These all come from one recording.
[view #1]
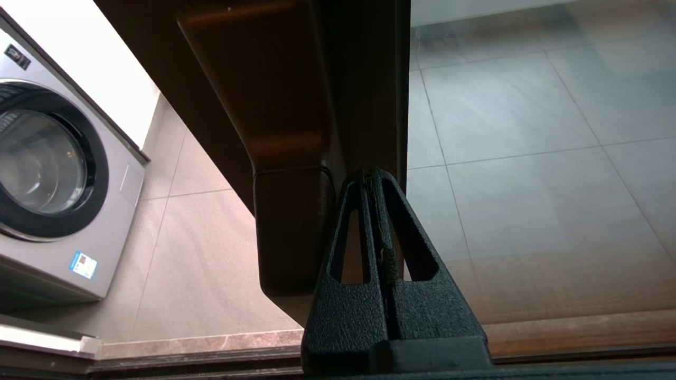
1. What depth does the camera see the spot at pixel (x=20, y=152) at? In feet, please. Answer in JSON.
{"answer_ft": 3.7}
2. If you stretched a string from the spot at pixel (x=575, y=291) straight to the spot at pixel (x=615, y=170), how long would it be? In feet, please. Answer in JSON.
{"answer_ft": 1.7}
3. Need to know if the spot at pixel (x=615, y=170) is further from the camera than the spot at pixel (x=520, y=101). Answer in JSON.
{"answer": false}
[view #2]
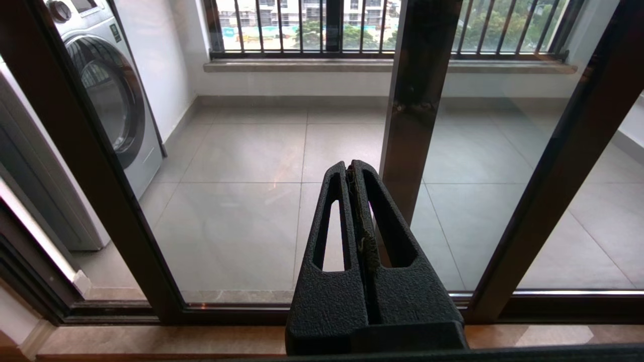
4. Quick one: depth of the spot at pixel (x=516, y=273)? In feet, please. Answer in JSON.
{"answer_ft": 2.3}
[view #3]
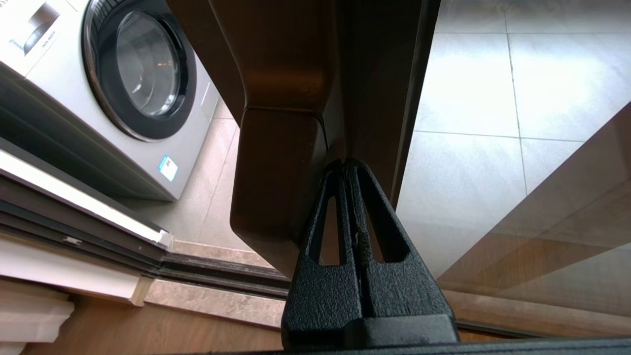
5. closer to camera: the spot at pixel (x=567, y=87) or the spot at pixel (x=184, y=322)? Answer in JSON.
{"answer": "spot at pixel (x=184, y=322)"}
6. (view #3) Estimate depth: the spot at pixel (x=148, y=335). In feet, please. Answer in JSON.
{"answer_ft": 3.7}
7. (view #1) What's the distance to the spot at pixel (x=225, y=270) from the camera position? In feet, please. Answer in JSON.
{"answer_ft": 4.3}
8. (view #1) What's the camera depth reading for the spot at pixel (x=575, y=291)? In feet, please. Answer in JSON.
{"answer_ft": 3.6}
